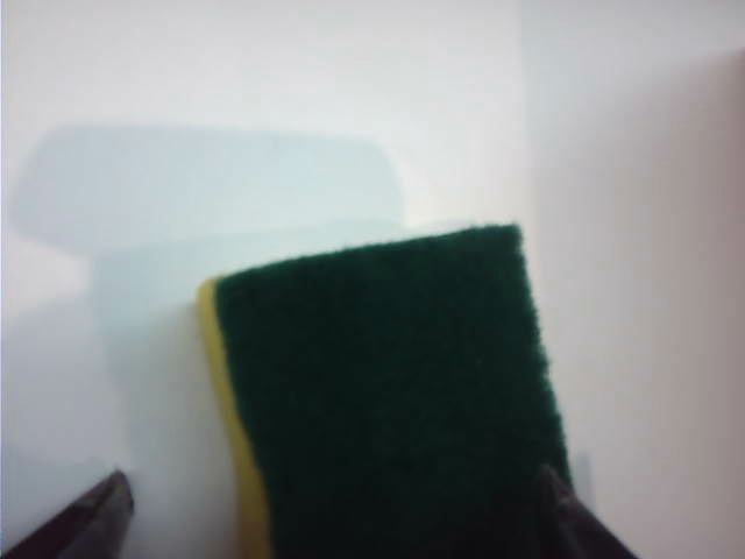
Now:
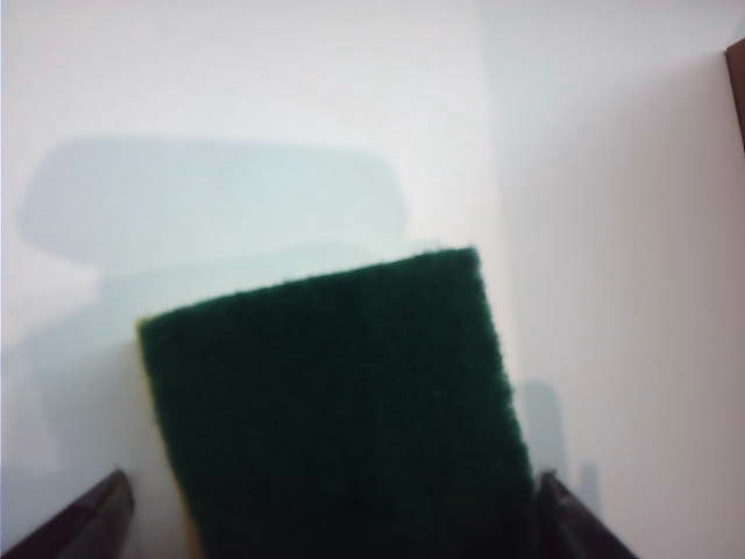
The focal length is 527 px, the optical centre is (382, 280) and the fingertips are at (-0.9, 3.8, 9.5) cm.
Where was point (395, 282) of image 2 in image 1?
[443, 254]
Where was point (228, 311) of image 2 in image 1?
[294, 274]
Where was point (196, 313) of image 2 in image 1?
[264, 275]
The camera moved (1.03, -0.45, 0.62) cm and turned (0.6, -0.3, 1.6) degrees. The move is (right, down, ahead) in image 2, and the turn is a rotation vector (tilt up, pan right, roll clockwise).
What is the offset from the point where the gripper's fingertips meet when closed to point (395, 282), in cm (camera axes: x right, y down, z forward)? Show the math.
In image 1: (443, 254)
Lens distortion: small
With the camera's turn undone = (443, 254) rotated by (-0.6, 0.3, -1.6) degrees = (445, 258)
Shift in x = 445 - 395 = 50 px
Pixels from centre = 445 - 382 = 63 px
Depth = (focal length * move right - pixels from centre * move ahead) / shift = (527 * 1.03 - 63 * 0.62) / 50 = (542.81 - 39.06) / 50 = 503.75 / 50 = 10.1 cm
Right of the camera = (x - centre x) * depth / focal length = (395 - 382) * 10.1 / 527 = 0.2 cm
Down from the camera = (y - centre y) * depth / focal length = (282 - 280) * 10.1 / 527 = 0.0 cm
Offset = (right, down, depth) - fingertips = (0.2, 0.0, 10.1) - (-0.9, 3.8, 9.5) = (1.1, -3.8, 0.6) cm
Between the fingers? no
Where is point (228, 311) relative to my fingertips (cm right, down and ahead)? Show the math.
In image 1: (294, 274)
Lens distortion: small
With the camera's turn undone = (294, 274) rotated by (-0.6, 0.3, -1.6) degrees = (297, 282)
Shift in x = 297 - 228 = 69 px
Pixels from centre = 297 - 382 = -85 px
Depth = (focal length * move right - pixels from centre * move ahead) / shift = (527 * 1.03 - (-85) * 0.62) / 69 = (542.81 - (-52.7)) / 69 = 595.51 / 69 = 8.6 cm
Right of the camera = (x - centre x) * depth / focal length = (228 - 382) * 8.6 / 527 = -2.5 cm
Down from the camera = (y - centre y) * depth / focal length = (311 - 280) * 8.6 / 527 = 0.5 cm
Offset = (right, down, depth) - fingertips = (-2.5, 0.5, 8.6) - (-0.9, 3.8, 9.5) = (-1.6, -3.3, -0.9) cm
Between the fingers? no
